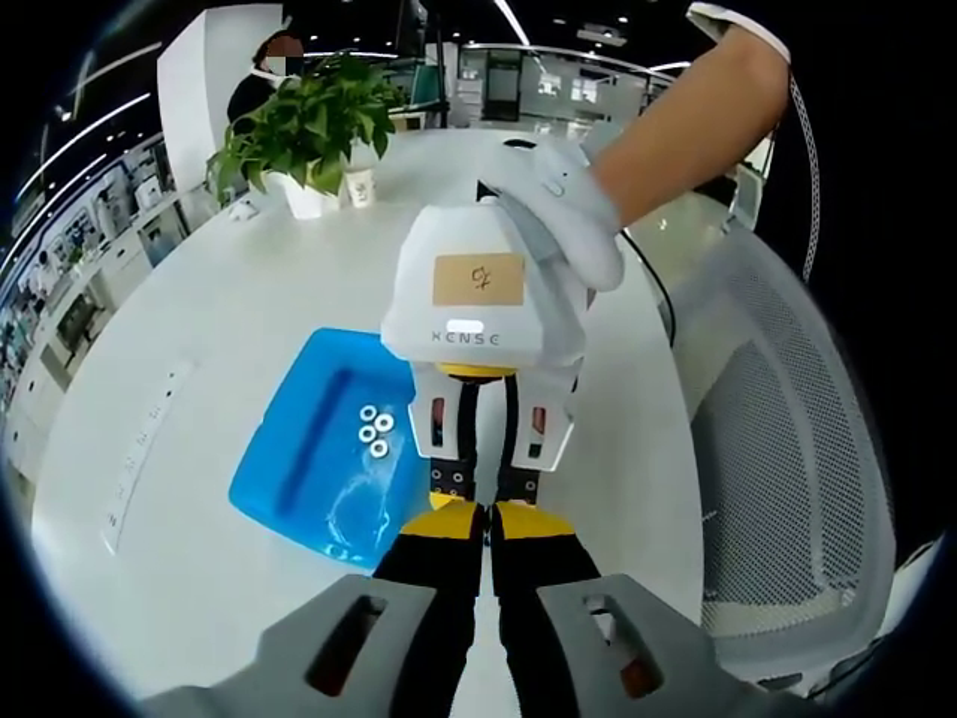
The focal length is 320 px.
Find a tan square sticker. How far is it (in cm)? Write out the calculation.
Position in the image: (470, 280)
Edges: (434, 279), (522, 279)
Apparent span = 522 - 434 = 88 px
Real span ≈ 2.5 cm
Distance from the camera = focal length * real span / apparent span = 320 * 2.5 / 88 = 9.1 cm
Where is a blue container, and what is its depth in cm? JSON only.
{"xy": [307, 479], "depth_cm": 20.9}
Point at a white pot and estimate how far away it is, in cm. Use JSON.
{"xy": [307, 202], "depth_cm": 50.6}
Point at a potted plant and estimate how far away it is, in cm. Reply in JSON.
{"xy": [301, 138], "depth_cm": 37.1}
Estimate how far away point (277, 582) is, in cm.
15.2
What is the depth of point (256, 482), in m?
0.172
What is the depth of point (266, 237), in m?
0.495
